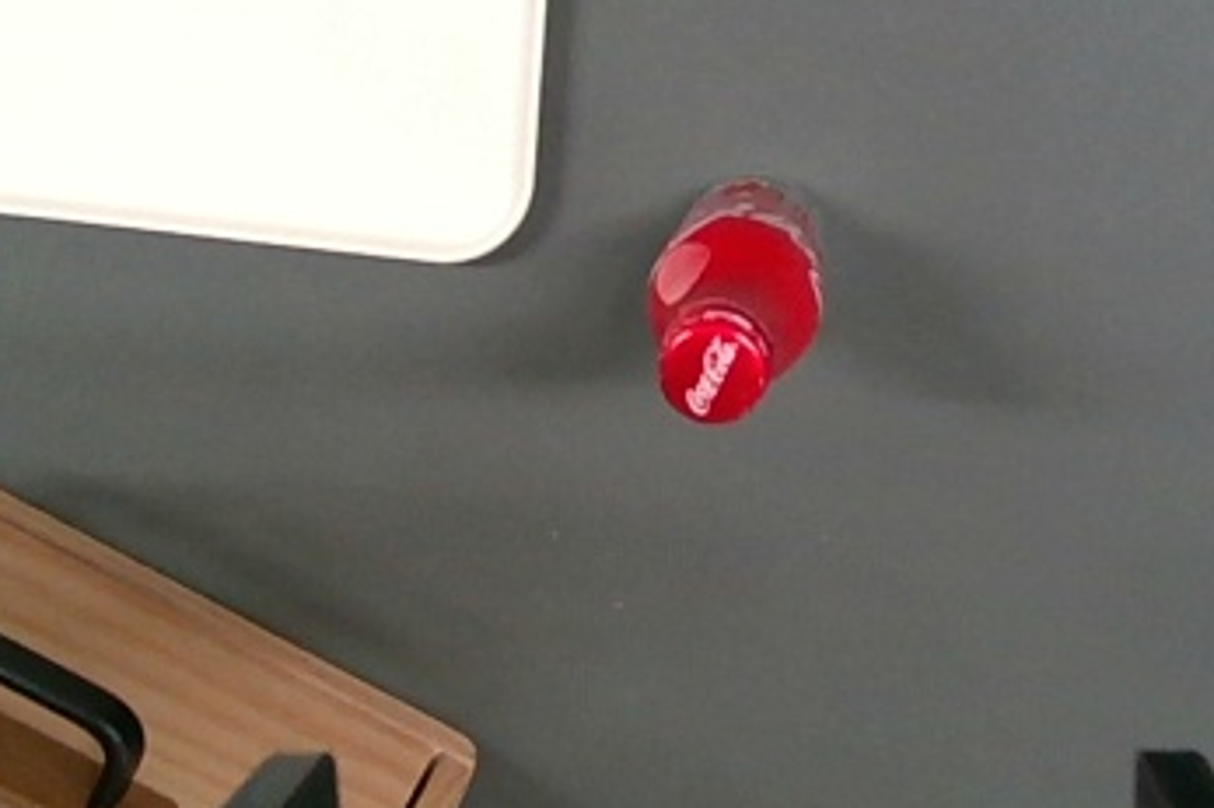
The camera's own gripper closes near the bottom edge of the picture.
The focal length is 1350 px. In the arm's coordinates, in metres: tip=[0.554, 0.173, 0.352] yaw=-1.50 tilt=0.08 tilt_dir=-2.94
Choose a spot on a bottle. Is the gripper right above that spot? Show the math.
Bottle: at (739, 264)
Where the gripper would land: (763, 376)
Error right in the image ≈ -0.008 m
Error up in the image ≈ 0.020 m
Image right, in the arm's axes = (cos(yaw), sin(yaw)) = (cos(-1.50), sin(-1.50)) = (0.071, -0.997)
Image up, in the arm's axes = (-sin(yaw), cos(yaw)) = (0.997, 0.071)
Move = error right * image right + error up * image up = -0.008 * (0.071, -0.997) + 0.020 * (0.997, 0.071) = (0.019, 0.009) m
Target = tip + move = (0.554, 0.173) + (0.019, 0.009) = (0.573, 0.182) m
Length of the move = sqrt(0.019^2 + 0.009^2) = 0.021 m
Lined up (within 0.02 m)? 0.021 >= 0.02, so no
